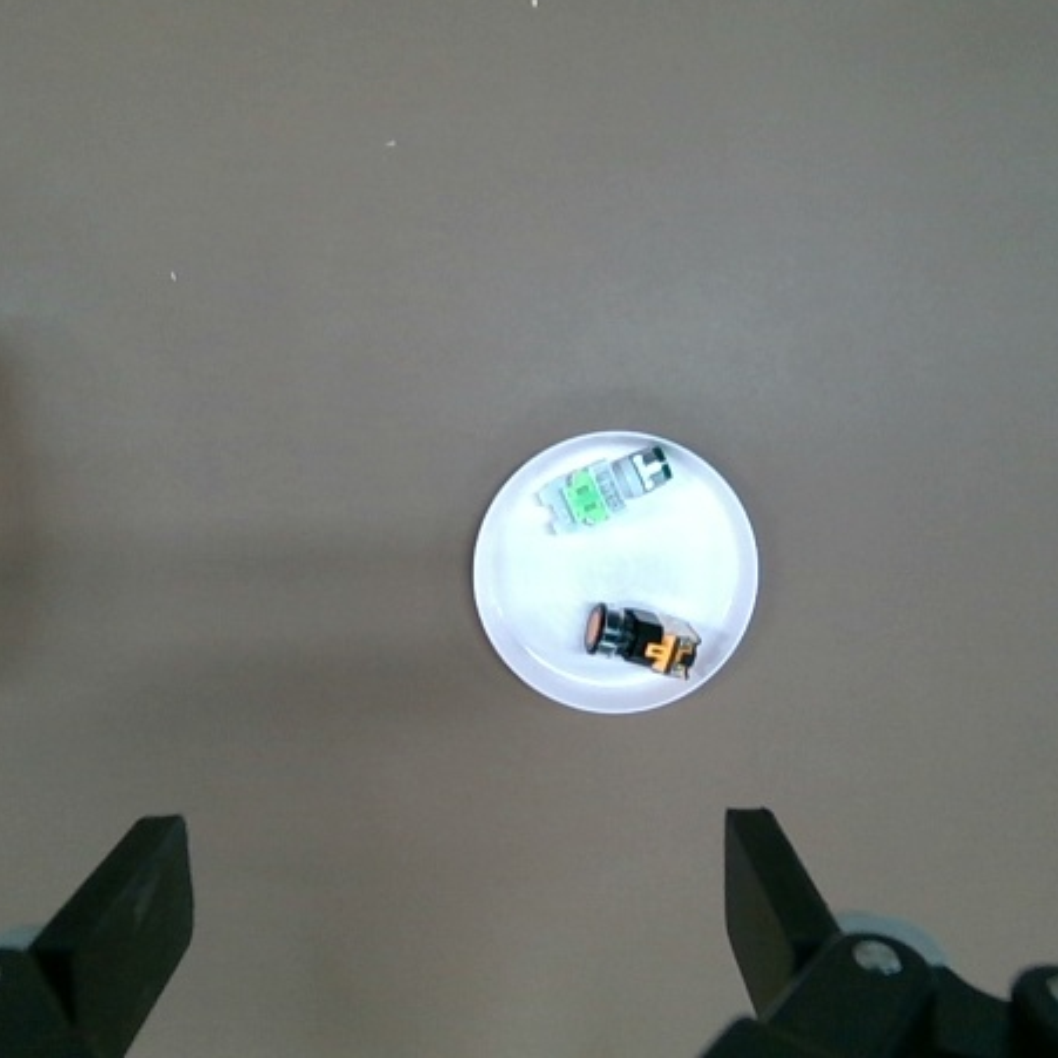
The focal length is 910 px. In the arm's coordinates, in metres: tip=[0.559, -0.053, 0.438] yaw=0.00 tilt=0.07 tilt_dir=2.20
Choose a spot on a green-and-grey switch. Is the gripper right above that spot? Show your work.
Green-and-grey switch: at (604, 493)
Where the gripper would land: (520, 547)
Offset right in the picture ≈ 0.054 m
Offset up in the picture ≈ 0.036 m
Picture right, in the arm's axes = (cos(yaw), sin(yaw)) = (cos(0.00), sin(0.00)) = (1.000, 0.000)
Picture up, in the arm's axes = (-sin(yaw), cos(yaw)) = (0.000, 1.000)
Move = offset right · picture right + offset up · picture up = 0.054 · (1.000, 0.000) + 0.036 · (0.000, 1.000) = (0.054, 0.036) m
Goal = tip + move = (0.559, -0.053) + (0.054, 0.036) = (0.613, -0.017) m
Distance to move = √(0.054² + 0.036²) = 0.065 m
Lined up (within 0.02 m)? 0.065 ≥ 0.02, so no
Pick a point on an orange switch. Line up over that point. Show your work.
Orange switch: at (646, 639)
Where the gripper would land: (520, 547)
Offset right in the picture ≈ 0.079 m
Offset up in the picture ≈ -0.056 m
Picture right, in the arm's axes = (cos(yaw), sin(yaw)) = (cos(0.00), sin(0.00)) = (1.000, 0.000)
Picture up, in the arm's axes = (-sin(yaw), cos(yaw)) = (0.000, 1.000)
Move = offset right · picture right + offset up · picture up = 0.079 · (1.000, 0.000) + (-0.056) · (0.000, 1.000) = (0.079, -0.056) m
Goal = tip + move = (0.559, -0.053) + (0.079, -0.056) = (0.638, -0.109) m
Distance to move = √(0.079² + (-0.056)²) = 0.097 m
Lined up to begin with (within 0.02 m)? 0.097 ≥ 0.02, so no
